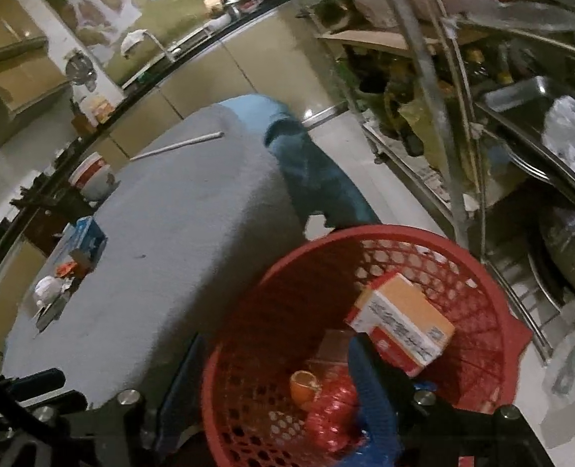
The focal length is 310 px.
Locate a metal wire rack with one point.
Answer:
(468, 113)

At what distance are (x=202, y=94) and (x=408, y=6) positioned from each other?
141.2cm

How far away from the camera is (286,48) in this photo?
4.695 ft

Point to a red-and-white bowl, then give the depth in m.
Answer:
[92, 176], 0.660 m

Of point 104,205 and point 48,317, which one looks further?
point 104,205

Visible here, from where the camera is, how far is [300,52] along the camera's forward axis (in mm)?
1452

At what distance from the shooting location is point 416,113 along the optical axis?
0.596m

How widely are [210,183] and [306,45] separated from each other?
1439 mm

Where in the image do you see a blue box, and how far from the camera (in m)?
[83,237], 0.419 m

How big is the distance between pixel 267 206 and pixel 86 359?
0.844 ft

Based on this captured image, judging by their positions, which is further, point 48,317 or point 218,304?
point 48,317

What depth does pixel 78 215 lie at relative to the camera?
2.176 ft

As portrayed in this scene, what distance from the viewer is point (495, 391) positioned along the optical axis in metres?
0.137

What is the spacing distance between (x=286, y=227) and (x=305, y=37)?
4.961 feet

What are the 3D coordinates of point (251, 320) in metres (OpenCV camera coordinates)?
(-0.033, 0.081, 0.277)

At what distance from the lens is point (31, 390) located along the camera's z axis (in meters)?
0.168

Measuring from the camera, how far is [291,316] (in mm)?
301

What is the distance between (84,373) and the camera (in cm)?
24.7

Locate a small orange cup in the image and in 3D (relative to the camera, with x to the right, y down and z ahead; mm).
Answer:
(304, 385), at (18, 151, 281)

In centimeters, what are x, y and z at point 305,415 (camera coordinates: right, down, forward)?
(2.0, 18.2, 27.1)

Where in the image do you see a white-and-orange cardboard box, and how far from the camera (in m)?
[401, 324], 0.226 m
